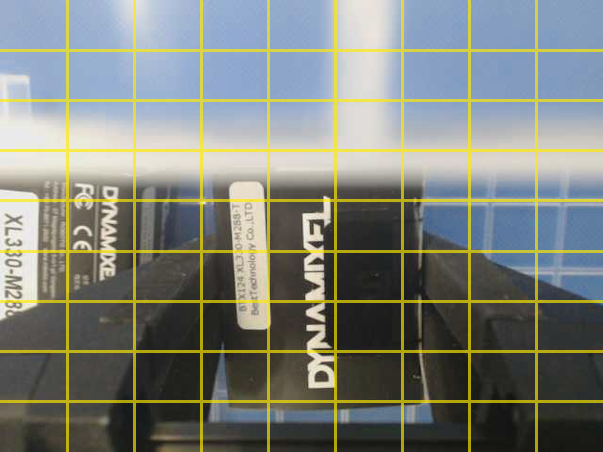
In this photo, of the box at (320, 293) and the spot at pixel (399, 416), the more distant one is the spot at pixel (399, 416).
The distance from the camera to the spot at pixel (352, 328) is 13.7 cm.
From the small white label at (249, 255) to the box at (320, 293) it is 1.8 cm.
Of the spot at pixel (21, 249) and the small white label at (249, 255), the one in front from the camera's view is the small white label at (249, 255).
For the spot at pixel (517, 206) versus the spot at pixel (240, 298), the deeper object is the spot at pixel (517, 206).
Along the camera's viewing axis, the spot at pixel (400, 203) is 13.1 cm out.
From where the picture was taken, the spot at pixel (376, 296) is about 13.5 cm away.
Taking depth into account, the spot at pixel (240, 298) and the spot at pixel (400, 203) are 4.1 cm apart.
